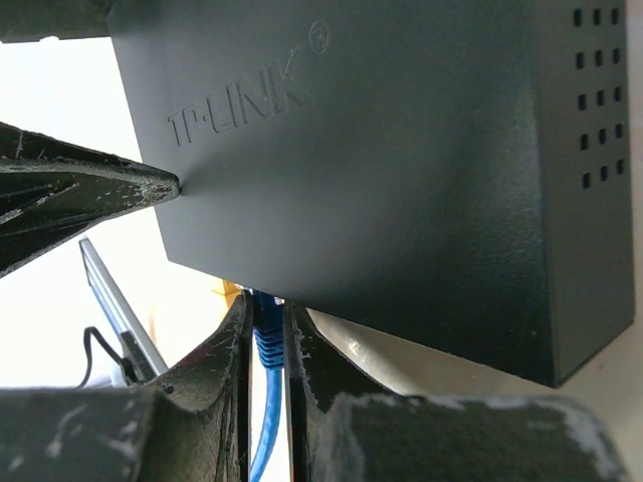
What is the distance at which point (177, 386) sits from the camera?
72 millimetres

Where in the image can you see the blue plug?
(266, 336)

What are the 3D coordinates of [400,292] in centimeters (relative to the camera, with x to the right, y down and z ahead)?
(1.3, 0.9, 7.5)

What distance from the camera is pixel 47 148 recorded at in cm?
10.6

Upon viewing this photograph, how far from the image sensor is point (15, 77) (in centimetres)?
47.6

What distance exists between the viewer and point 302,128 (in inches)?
3.22

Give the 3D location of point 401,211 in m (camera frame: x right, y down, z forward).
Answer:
(0.012, -0.005, 0.069)

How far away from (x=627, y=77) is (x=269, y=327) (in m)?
0.097

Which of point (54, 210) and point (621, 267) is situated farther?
point (54, 210)

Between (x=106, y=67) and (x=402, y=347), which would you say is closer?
(x=402, y=347)

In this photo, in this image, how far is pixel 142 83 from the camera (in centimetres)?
14.1

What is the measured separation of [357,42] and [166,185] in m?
0.090

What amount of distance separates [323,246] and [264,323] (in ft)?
0.117

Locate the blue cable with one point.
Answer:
(262, 442)

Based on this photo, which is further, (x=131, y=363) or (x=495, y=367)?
(x=131, y=363)

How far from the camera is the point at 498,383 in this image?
97 millimetres

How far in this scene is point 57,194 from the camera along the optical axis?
11.8 centimetres

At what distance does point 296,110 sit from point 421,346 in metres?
0.067

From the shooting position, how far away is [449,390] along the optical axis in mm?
109
